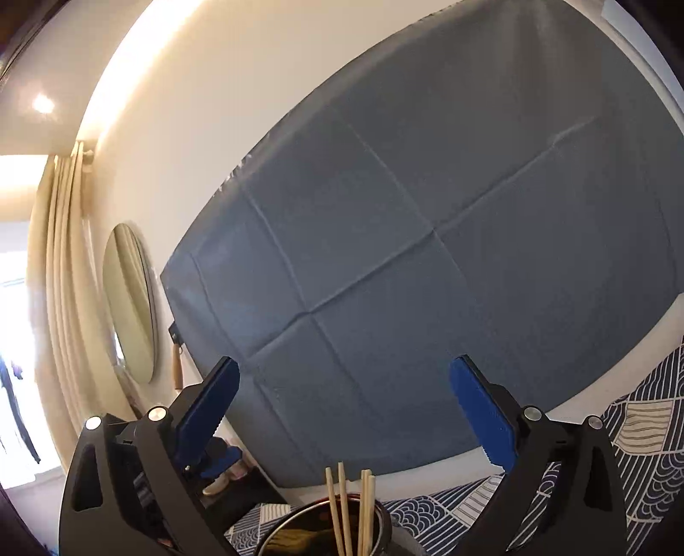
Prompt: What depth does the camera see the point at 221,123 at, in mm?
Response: 433 millimetres

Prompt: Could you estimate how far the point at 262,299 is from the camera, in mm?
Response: 418 millimetres

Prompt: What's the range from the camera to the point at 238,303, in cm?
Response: 44.4 centimetres

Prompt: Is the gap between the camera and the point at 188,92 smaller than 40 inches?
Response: Yes

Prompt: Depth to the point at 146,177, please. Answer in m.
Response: 0.587 metres

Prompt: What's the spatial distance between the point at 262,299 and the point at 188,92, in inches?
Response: 24.6 inches

